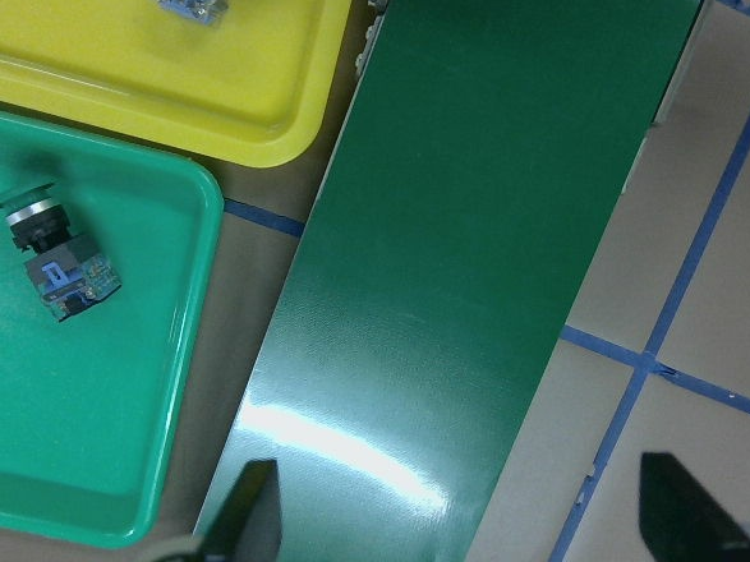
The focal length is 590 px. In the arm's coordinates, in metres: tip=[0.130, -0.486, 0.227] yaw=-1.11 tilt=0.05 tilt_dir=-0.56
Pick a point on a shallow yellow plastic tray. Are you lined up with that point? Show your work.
Shallow yellow plastic tray: at (234, 90)
Spot straight below the gripper: (422, 336)
Gap right in the picture ≈ -0.108 m
Gap up in the picture ≈ 0.144 m
Picture right, in the arm's axes = (cos(yaw), sin(yaw)) = (cos(-1.11), sin(-1.11)) = (0.445, -0.896)
Picture up, in the arm's axes = (-sin(yaw), cos(yaw)) = (0.896, 0.445)
Move = gap right · picture right + gap up · picture up = -0.108 · (0.445, -0.896) + 0.144 · (0.896, 0.445) = (0.081, 0.161) m
New position = tip + move = (0.130, -0.486) + (0.081, 0.161) = (0.211, -0.325) m
Distance to move = √(0.081² + 0.161²) = 0.180 m
Lined up (within 0.02 m)? 0.180 ≥ 0.02, so no
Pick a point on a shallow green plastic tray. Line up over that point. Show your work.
Shallow green plastic tray: at (92, 383)
Spot straight below the gripper: (422, 336)
Gap right in the picture ≈ -0.210 m
Gap up in the picture ≈ -0.038 m
Picture right, in the arm's axes = (cos(yaw), sin(yaw)) = (cos(-1.11), sin(-1.11)) = (0.445, -0.896)
Picture up, in the arm's axes = (-sin(yaw), cos(yaw)) = (0.896, 0.445)
Move = gap right · picture right + gap up · picture up = -0.210 · (0.445, -0.896) + (-0.038) · (0.896, 0.445) = (-0.127, 0.171) m
New position = tip + move = (0.130, -0.486) + (-0.127, 0.171) = (0.003, -0.315) m
Distance to move = √((-0.127)² + 0.171²) = 0.213 m
Already lined up (within 0.02 m)? 0.213 ≥ 0.02, so no
